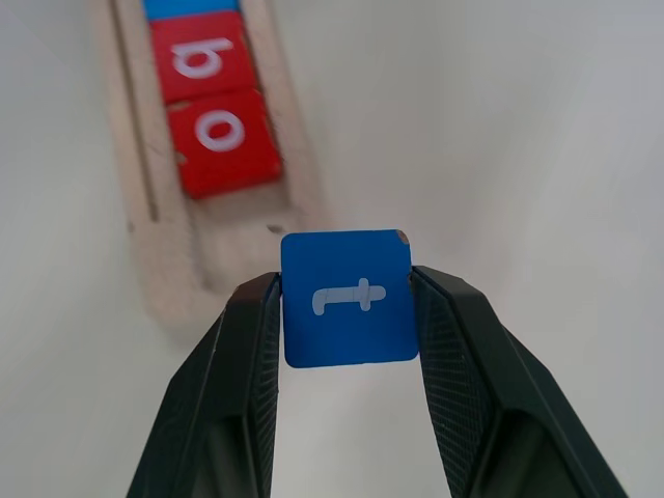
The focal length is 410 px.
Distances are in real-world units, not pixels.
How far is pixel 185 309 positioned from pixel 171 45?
0.091 meters

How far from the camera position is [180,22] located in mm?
143

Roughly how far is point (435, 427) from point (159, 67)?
0.138 metres

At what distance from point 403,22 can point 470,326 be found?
0.474ft

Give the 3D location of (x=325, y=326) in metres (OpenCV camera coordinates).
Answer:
(0.000, 0.018, 0.094)

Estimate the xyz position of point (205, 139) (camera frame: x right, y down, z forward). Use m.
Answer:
(-0.040, -0.036, 0.135)

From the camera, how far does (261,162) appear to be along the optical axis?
0.445 ft

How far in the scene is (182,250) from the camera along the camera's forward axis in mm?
130

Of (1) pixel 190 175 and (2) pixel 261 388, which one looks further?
(1) pixel 190 175

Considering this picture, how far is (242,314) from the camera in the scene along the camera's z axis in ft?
0.240

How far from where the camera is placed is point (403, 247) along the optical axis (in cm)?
10.0

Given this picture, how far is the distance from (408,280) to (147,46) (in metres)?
0.120

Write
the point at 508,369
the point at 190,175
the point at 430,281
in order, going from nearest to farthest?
the point at 508,369 < the point at 430,281 < the point at 190,175

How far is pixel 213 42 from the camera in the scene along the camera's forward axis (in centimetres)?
14.2

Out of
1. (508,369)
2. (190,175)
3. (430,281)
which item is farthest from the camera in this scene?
(190,175)

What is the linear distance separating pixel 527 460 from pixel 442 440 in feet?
0.068

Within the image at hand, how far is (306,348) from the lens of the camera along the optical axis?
0.094 meters

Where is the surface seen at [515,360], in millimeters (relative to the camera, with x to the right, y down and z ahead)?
(29, 17, 63)

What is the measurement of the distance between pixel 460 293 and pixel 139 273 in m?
0.100

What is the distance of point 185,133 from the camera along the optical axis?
0.135 meters

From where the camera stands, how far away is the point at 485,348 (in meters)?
0.065

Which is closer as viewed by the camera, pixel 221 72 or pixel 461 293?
pixel 461 293
